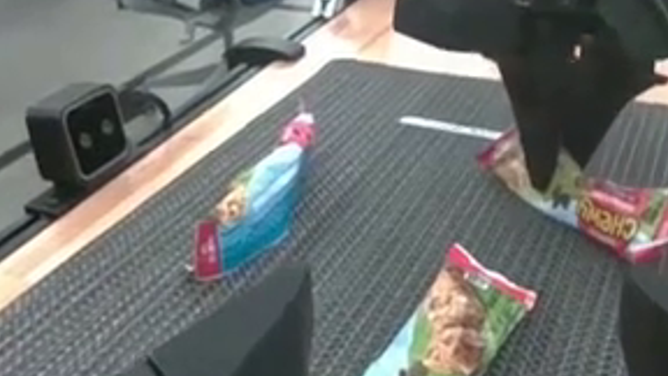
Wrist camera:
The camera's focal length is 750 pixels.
Determine the distance from the surface at (388, 203) to the surface at (77, 40). Report lengths in centimetres.
Answer: 294.8 centimetres.
Camera distance of the surface at (388, 203)? Report lengths in centimetres.
Answer: 41.1 centimetres.
Depth ordering question: the surface at (47, 121) in front of the surface at (77, 40) relative to the camera? Answer yes or no.
Answer: Yes.
